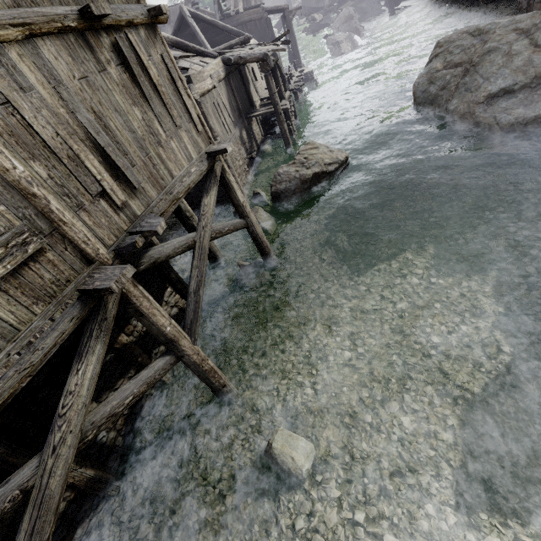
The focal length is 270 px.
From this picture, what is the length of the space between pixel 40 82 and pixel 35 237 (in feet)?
6.91

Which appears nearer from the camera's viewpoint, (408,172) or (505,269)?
(505,269)

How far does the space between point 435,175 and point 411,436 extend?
31.9ft

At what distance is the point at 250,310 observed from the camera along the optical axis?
8828 millimetres

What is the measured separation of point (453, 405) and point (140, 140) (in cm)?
794

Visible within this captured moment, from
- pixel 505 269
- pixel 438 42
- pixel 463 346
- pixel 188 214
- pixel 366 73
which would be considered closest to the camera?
pixel 463 346

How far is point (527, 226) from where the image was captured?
25.7ft

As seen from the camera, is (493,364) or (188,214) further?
(188,214)

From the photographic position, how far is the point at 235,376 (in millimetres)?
7316

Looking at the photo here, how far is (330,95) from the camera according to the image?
24047 mm

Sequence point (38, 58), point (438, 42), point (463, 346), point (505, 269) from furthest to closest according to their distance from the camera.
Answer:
point (438, 42)
point (505, 269)
point (463, 346)
point (38, 58)

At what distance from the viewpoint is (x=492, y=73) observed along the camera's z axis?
1118 centimetres

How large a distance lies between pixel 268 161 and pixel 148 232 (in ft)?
46.2

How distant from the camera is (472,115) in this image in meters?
11.5

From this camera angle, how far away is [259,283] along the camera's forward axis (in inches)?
374

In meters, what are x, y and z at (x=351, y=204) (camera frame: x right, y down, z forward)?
(3.40, -2.76, 11.41)

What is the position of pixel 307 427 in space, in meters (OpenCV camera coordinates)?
(0.81, 3.45, 5.95)

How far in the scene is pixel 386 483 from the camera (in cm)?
491

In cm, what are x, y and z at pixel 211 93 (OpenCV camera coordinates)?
(-272, -819, 1252)

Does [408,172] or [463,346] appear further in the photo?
[408,172]

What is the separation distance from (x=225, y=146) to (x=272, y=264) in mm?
4398

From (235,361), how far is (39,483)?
4761 mm

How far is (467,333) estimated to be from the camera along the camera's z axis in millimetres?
6320
